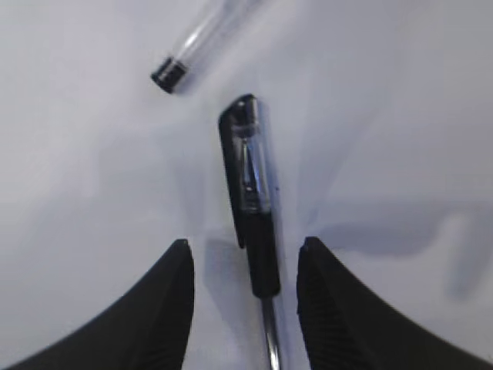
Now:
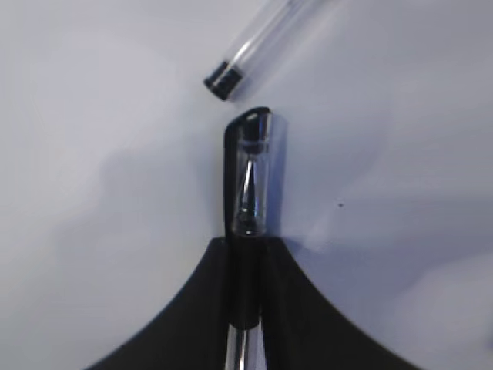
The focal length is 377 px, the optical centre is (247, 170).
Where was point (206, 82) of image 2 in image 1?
[153, 77]
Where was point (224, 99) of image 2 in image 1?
[171, 93]
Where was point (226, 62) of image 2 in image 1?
[170, 58]
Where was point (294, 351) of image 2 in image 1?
on the gripper
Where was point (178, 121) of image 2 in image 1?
[127, 115]
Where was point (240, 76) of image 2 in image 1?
[184, 71]
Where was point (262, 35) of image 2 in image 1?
[204, 32]
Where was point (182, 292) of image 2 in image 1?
on the gripper
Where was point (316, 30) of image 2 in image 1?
[254, 27]
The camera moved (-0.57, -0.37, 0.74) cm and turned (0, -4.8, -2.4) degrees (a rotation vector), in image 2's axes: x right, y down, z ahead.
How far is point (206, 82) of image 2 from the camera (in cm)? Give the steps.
In image 1: (153, 77)
Lens distortion: small
Corrected for the turn = (153, 77) rotated by (0, 4.8, 2.4) degrees = (190, 75)
Parallax in x = 190 - 206 = -16 px
Pixels from centre = 190 - 247 = -57 px
Depth = (focal length * move right - pixels from centre * move ahead) / parallax = (377 * (-0.57) - (-57) * 0.74) / (-16) = (-214.89 - (-42.18)) / (-16) = -172.71 / (-16) = 10.8 cm
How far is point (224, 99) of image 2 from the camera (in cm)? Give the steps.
In image 1: (171, 93)
Lens distortion: small
Corrected for the turn = (171, 93) rotated by (0, 4.8, 2.4) degrees = (207, 92)
Parallax in x = 207 - 224 = -17 px
Pixels from centre = 207 - 247 = -40 px
Depth = (focal length * move right - pixels from centre * move ahead) / parallax = (377 * (-0.57) - (-40) * 0.74) / (-17) = (-214.89 - (-29.6)) / (-17) = -185.29 / (-17) = 10.9 cm
